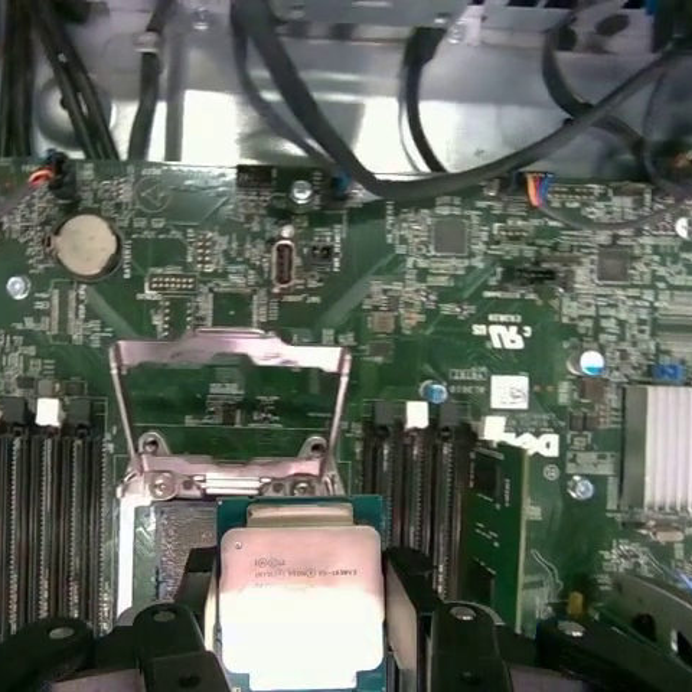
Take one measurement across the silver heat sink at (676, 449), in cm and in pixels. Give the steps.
Physical span ~ 4.2 cm
Opposite edges: (676, 387), (676, 512)
Span in the image = 512 - 387 = 125 px
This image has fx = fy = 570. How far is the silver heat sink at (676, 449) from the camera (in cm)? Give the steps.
Depth = focal length * physical span / span in the image = 570 * 4.2 / 125 = 19.2 cm
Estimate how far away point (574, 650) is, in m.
0.10
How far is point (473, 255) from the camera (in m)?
0.20
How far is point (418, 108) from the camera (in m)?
0.20
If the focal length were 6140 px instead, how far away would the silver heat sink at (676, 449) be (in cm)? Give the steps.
Depth = focal length * physical span / span in the image = 6140 * 4.2 / 125 = 206.3 cm
